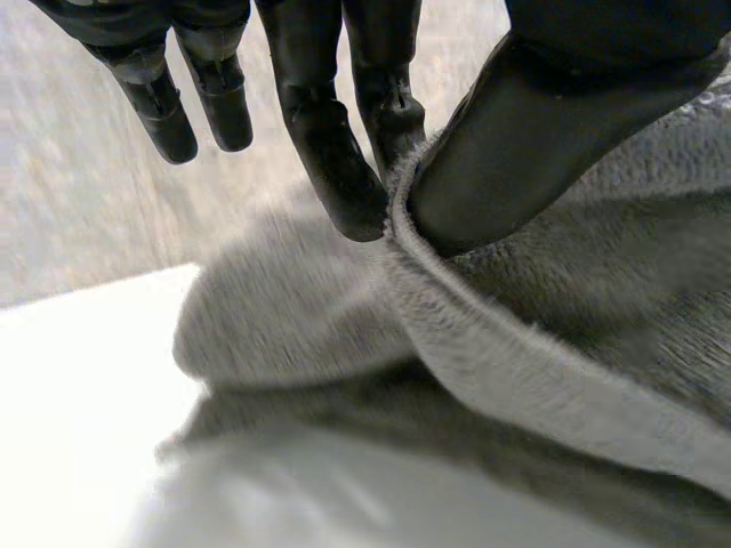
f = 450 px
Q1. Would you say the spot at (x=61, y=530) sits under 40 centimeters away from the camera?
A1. Yes

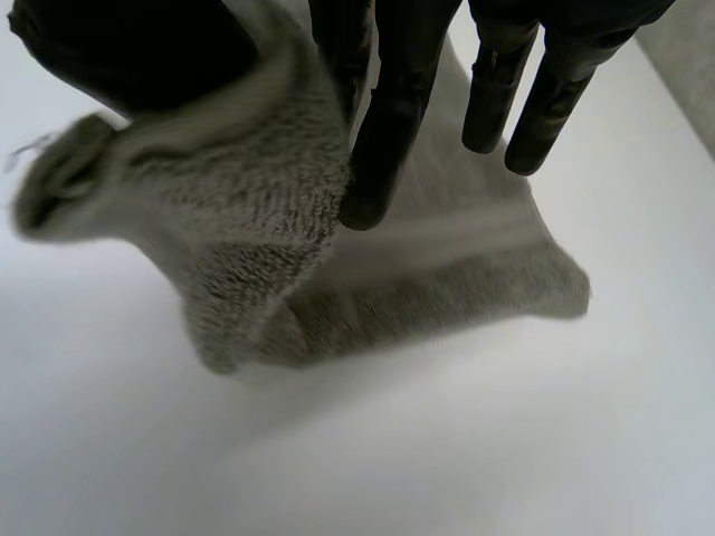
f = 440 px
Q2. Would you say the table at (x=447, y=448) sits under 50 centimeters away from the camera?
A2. Yes

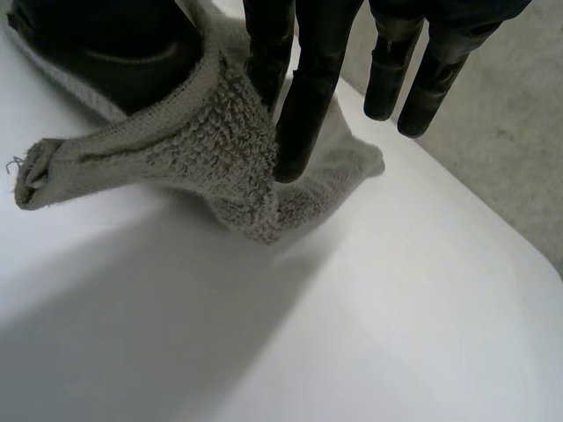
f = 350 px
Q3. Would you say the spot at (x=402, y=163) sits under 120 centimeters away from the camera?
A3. Yes

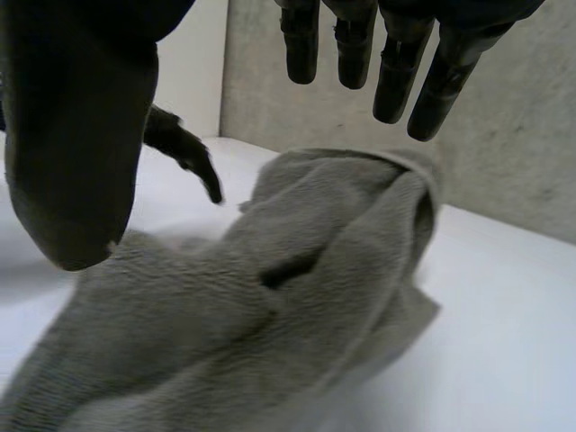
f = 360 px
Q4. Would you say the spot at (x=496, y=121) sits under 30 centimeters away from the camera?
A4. No

